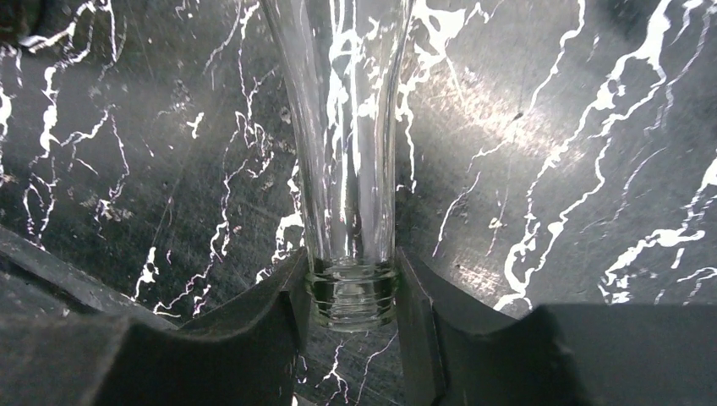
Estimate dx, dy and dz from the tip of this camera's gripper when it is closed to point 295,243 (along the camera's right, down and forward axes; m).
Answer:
(-0.037, 0.003, 0.074)

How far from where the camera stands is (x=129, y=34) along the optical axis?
21.4cm

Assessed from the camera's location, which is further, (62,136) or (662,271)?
(62,136)

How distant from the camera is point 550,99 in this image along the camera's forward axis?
7.36 inches

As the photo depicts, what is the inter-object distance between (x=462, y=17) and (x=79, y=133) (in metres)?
0.241

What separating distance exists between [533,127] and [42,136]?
30.1 centimetres

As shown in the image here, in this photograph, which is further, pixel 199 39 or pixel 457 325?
pixel 199 39

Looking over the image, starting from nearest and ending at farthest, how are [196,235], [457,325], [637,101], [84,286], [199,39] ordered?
[457,325] < [637,101] < [199,39] < [196,235] < [84,286]

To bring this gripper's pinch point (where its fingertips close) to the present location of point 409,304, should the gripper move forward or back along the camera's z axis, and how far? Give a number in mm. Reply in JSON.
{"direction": "back", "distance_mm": 48}

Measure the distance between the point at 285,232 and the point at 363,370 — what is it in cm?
10.2

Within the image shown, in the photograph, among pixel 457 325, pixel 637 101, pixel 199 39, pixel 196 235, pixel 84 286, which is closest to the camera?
pixel 457 325

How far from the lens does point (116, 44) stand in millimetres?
217

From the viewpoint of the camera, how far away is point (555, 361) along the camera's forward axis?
3.3 centimetres

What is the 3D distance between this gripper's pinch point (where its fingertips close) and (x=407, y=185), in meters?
0.071

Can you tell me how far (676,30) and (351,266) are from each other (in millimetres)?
191

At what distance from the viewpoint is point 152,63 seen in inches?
8.48

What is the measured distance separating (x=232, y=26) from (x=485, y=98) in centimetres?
14.5

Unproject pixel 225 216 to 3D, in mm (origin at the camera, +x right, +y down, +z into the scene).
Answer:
(-83, 6, 227)

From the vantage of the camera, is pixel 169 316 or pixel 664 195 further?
pixel 169 316

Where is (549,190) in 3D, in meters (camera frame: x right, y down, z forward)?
(0.102, -0.009, 0.195)

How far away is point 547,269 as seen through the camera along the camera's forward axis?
8.01 inches

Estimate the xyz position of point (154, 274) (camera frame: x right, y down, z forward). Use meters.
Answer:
(-0.137, 0.045, 0.243)

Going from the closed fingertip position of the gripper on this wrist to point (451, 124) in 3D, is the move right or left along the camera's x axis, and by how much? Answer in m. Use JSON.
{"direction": "right", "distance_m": 0.051}

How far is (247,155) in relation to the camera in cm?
21.7

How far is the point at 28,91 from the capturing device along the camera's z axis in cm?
23.1

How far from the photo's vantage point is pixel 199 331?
2.60 inches

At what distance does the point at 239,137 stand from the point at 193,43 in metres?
0.059
